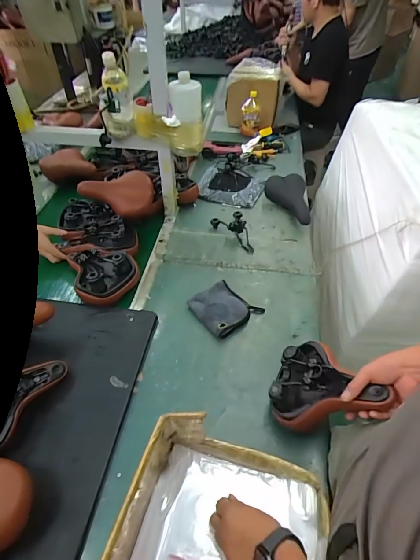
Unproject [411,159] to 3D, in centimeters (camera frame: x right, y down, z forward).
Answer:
(59.3, -35.5, 96.2)

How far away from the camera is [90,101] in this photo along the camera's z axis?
6.616 ft

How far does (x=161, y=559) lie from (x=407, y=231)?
2.908ft

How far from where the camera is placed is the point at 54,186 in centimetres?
141.8

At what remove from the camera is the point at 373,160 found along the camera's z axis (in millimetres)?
1137

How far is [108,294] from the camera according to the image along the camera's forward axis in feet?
3.042

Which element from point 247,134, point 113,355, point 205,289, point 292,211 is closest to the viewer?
point 113,355

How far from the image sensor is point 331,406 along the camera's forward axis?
614 mm

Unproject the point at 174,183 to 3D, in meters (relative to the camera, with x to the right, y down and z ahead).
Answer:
(-0.127, -0.346, 1.171)

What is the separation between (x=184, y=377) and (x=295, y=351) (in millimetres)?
275

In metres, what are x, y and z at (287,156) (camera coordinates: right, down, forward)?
(0.375, -0.598, 1.576)

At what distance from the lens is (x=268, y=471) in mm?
616

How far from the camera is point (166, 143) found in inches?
41.20

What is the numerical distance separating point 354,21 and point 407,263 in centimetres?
207.6

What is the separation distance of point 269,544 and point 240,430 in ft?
0.839

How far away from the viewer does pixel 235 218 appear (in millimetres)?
1174

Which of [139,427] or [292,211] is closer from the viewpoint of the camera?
[139,427]

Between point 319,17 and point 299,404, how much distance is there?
2028 millimetres

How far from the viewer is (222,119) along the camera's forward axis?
1820 millimetres

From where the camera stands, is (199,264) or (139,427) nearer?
(139,427)

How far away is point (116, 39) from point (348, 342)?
208.4 centimetres

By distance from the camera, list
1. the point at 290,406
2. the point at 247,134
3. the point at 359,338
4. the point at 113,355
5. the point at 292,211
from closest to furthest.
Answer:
the point at 290,406
the point at 113,355
the point at 359,338
the point at 292,211
the point at 247,134

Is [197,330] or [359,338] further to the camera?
[359,338]
